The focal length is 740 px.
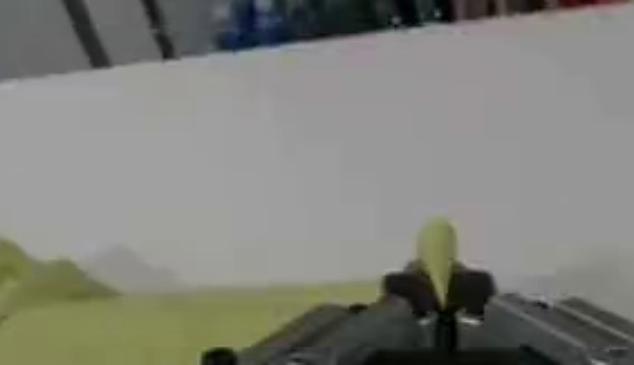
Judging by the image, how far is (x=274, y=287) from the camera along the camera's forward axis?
0.32m

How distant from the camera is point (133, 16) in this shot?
2055 millimetres

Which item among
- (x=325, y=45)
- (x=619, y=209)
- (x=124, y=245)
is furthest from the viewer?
(x=325, y=45)

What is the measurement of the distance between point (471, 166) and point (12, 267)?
0.23 meters

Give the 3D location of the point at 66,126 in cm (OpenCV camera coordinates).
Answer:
(-16.4, -3.8, 51.8)

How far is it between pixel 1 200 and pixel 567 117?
32.3 centimetres

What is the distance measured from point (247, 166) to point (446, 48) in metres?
0.15

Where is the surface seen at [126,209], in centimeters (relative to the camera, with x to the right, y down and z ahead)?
(-9.7, 1.3, 40.5)

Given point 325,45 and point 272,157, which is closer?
point 272,157

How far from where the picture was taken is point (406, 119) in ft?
1.31

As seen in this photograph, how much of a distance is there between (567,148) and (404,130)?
91mm

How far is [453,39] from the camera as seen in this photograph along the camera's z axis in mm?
463

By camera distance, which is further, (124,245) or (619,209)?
(124,245)

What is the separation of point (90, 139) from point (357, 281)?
25.2cm

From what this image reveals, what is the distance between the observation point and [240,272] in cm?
33.3

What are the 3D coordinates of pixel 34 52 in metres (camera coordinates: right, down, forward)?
(-0.793, -0.374, 2.215)

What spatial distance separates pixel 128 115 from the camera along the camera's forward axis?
504mm

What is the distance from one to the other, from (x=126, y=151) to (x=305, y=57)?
0.428 ft

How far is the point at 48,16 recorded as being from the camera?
2.13 meters

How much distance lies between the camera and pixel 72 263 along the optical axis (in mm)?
377

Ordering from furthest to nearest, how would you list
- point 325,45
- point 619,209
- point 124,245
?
1. point 325,45
2. point 124,245
3. point 619,209

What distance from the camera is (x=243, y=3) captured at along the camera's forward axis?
53.47 inches
